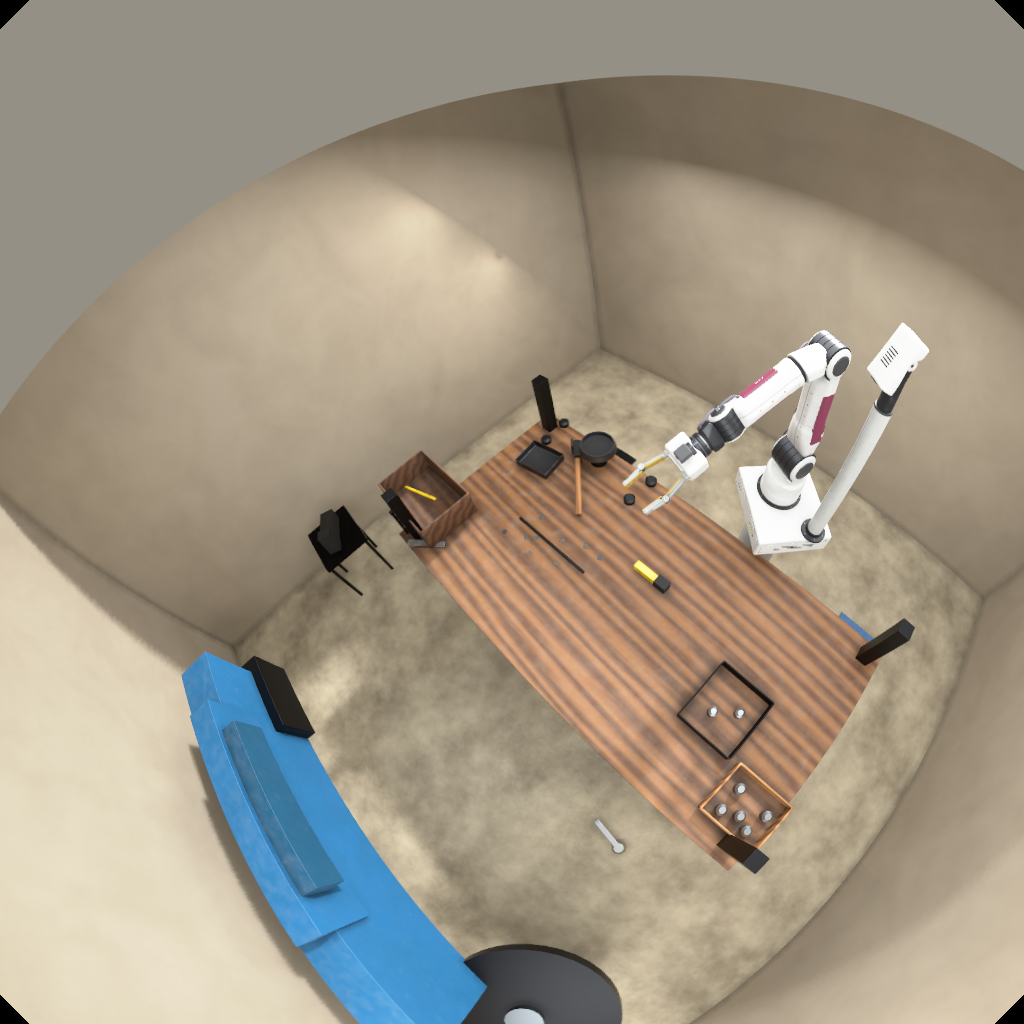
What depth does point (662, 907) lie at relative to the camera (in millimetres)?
1187

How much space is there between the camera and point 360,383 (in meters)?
2.094

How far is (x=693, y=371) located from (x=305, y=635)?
10.058 ft

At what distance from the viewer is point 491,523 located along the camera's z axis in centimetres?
163.5

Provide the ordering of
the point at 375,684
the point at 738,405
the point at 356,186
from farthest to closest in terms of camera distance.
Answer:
the point at 375,684, the point at 356,186, the point at 738,405

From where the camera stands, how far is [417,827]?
1.617 m

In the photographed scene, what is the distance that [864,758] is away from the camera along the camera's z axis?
4.198ft

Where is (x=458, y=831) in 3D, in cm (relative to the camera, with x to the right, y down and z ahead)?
(-25.0, 149.3, 158.1)

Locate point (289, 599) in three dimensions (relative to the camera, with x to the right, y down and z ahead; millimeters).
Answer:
(-1487, 585, 2528)

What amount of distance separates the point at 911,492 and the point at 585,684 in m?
2.173

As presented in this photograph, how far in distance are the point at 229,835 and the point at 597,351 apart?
12.724 ft

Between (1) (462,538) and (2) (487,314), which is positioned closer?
(1) (462,538)

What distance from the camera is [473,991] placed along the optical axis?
2.477 ft

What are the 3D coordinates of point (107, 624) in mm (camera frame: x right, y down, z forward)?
(-1949, 542, 1329)

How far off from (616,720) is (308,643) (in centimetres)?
196.3

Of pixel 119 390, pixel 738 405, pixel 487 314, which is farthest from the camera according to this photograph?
pixel 487 314

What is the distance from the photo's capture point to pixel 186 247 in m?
1.114

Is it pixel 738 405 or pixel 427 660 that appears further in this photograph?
pixel 427 660

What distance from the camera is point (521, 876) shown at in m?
1.408

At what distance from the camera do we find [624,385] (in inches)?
115.69

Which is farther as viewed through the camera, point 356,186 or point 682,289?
point 682,289

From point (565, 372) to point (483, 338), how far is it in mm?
897

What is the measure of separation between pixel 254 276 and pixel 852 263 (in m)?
2.649
